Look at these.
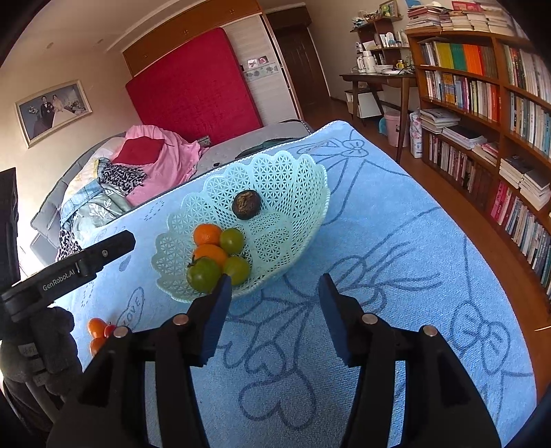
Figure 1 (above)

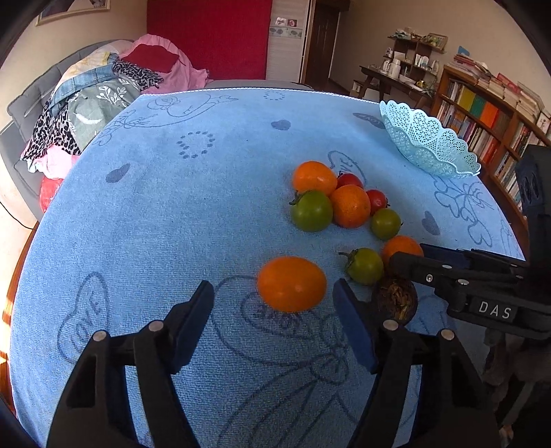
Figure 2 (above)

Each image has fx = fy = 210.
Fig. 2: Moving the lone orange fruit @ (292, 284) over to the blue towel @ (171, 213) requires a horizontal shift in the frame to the left.
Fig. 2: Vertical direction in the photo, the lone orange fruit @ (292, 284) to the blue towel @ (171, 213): up.
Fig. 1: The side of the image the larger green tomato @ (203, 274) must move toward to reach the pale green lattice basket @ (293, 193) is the right.
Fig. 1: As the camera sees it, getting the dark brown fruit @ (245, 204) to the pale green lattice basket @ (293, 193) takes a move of 0.061 m right, 0.013 m up and 0.010 m back.
